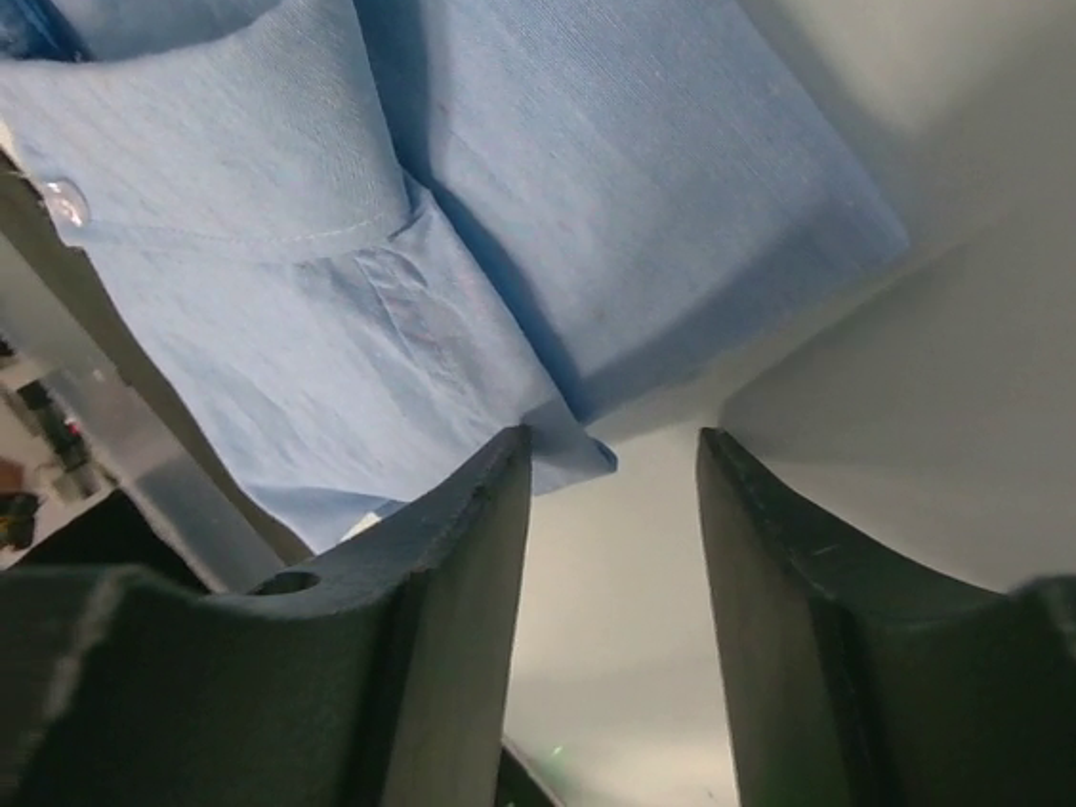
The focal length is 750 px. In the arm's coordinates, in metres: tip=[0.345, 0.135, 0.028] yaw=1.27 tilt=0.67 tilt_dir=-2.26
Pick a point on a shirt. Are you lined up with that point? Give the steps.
Shirt: pixel (382, 140)
Spot straight below the gripper: (631, 410)
Offset right in the picture ≈ -0.045 m
Offset up in the picture ≈ 0.052 m
Picture right, in the arm's axes = (cos(yaw), sin(yaw)) = (cos(1.27), sin(1.27)) = (0.296, 0.955)
Picture up, in the arm's axes = (-sin(yaw), cos(yaw)) = (-0.955, 0.296)
Move = offset right · picture right + offset up · picture up = -0.045 · (0.296, 0.955) + 0.052 · (-0.955, 0.296) = (-0.063, -0.028) m
Goal = tip + move = (0.345, 0.135) + (-0.063, -0.028) = (0.282, 0.107) m
Distance to move = √((-0.063)² + (-0.028)²) = 0.069 m
Lined up (within 0.02 m)? 0.069 ≥ 0.02, so no
